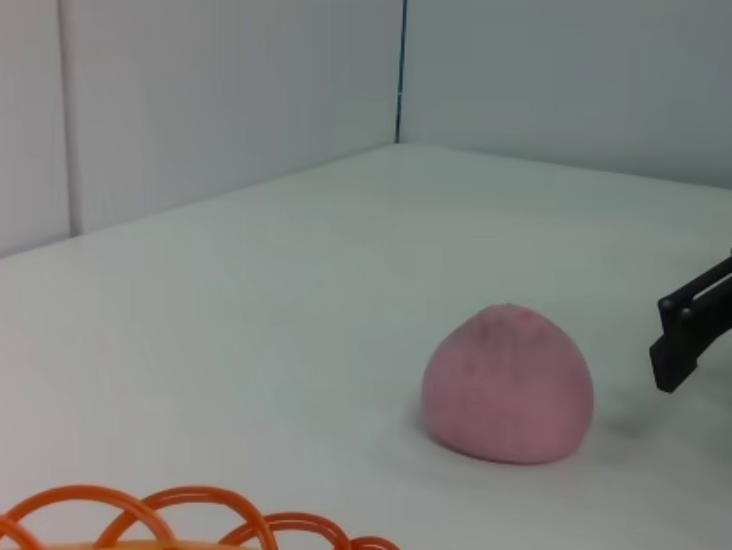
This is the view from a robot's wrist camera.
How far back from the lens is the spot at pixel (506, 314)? 0.390 metres
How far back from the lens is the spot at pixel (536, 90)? 0.844 metres
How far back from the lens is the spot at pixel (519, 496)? 0.360 metres
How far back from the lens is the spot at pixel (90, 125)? 0.611 metres
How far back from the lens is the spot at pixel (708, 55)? 0.779 metres
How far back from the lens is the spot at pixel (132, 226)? 0.646 metres
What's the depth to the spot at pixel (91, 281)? 0.550 metres
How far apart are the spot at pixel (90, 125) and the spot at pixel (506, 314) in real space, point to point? 0.318 metres
